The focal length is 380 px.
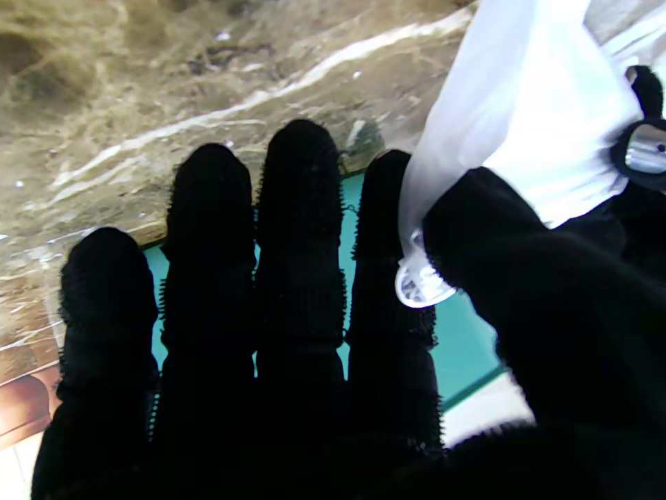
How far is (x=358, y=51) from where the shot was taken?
0.126 metres

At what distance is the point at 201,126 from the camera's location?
12.1 cm

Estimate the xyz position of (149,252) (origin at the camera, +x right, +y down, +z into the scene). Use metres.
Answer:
(-0.100, 0.001, 0.197)

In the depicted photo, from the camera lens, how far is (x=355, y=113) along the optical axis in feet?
0.558

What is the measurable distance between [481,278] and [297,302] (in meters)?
0.039

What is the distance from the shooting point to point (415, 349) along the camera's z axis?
10.5 centimetres

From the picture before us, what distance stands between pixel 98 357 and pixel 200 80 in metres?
0.077

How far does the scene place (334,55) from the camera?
12.2cm

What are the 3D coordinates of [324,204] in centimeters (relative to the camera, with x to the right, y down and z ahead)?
(-0.2, -1.0, 8.8)

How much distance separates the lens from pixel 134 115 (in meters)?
0.100

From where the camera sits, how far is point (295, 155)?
0.085 m

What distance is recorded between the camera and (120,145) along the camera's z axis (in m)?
0.109

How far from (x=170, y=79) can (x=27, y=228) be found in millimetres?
81

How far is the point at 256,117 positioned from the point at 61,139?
62mm

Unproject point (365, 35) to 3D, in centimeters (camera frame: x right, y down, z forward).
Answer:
(1.0, -6.7, 11.9)

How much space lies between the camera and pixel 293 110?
0.141 meters

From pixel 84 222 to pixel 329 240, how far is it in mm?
110

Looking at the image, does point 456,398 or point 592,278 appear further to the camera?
point 456,398

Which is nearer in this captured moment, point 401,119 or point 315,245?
point 315,245

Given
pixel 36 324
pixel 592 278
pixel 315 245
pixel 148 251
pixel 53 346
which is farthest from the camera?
pixel 53 346

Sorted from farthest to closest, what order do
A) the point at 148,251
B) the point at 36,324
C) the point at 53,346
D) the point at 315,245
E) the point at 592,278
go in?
the point at 53,346
the point at 36,324
the point at 148,251
the point at 315,245
the point at 592,278

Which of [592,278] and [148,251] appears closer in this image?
[592,278]

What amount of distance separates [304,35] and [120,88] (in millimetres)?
52
